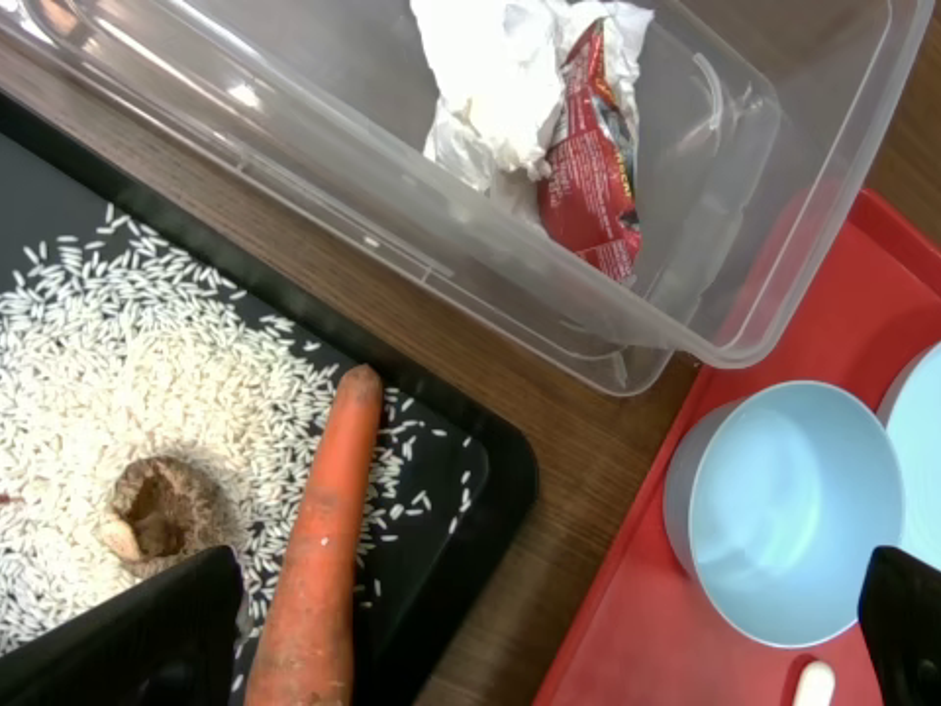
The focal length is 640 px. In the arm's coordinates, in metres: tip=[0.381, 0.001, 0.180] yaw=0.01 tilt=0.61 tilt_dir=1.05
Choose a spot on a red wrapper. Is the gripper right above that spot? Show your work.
Red wrapper: pixel (589, 216)
Where the gripper would land: (405, 458)
Error right in the picture ≈ 0.062 m
Error up in the picture ≈ 0.098 m
Picture right, in the arm's axes = (cos(yaw), sin(yaw)) = (cos(0.01), sin(0.01)) = (1.000, 0.010)
Picture up, in the arm's axes = (-sin(yaw), cos(yaw)) = (-0.010, 1.000)
Move = error right * picture right + error up * picture up = 0.062 * (1.000, 0.010) + 0.098 * (-0.010, 1.000) = (0.061, 0.099) m
New position = tip + move = (0.381, 0.001) + (0.061, 0.099) = (0.442, 0.100) m
Distance to move = sqrt(0.061^2 + 0.099^2) = 0.116 m
Lined up (within 0.02 m)? 0.116 >= 0.02, so no
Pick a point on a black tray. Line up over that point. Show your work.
Black tray: pixel (40, 187)
Where the gripper would land: (405, 458)
Error right in the picture ≈ -0.136 m
Error up in the picture ≈ 0.101 m
Picture right, in the arm's axes = (cos(yaw), sin(yaw)) = (cos(0.01), sin(0.01)) = (1.000, 0.010)
Picture up, in the arm's axes = (-sin(yaw), cos(yaw)) = (-0.010, 1.000)
Move = error right * picture right + error up * picture up = -0.136 * (1.000, 0.010) + 0.101 * (-0.010, 1.000) = (-0.137, 0.100) m
New position = tip + move = (0.381, 0.001) + (-0.137, 0.100) = (0.244, 0.101) m
Distance to move = sqrt((-0.137)^2 + 0.100^2) = 0.170 m
Lined up before the move (within 0.02 m)? 0.170 >= 0.02, so no
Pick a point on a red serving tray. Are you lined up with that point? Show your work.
Red serving tray: pixel (655, 654)
Where the gripper would land: (405, 458)
Error right in the picture ≈ 0.122 m
Error up in the picture ≈ -0.098 m
Picture right, in the arm's axes = (cos(yaw), sin(yaw)) = (cos(0.01), sin(0.01)) = (1.000, 0.010)
Picture up, in the arm's axes = (-sin(yaw), cos(yaw)) = (-0.010, 1.000)
Move = error right * picture right + error up * picture up = 0.122 * (1.000, 0.010) + (-0.098) * (-0.010, 1.000) = (0.123, -0.097) m
New position = tip + move = (0.381, 0.001) + (0.123, -0.097) = (0.504, -0.096) m
Distance to move = sqrt(0.123^2 + (-0.097)^2) = 0.157 m
Lined up (within 0.02 m)? 0.157 >= 0.02, so no
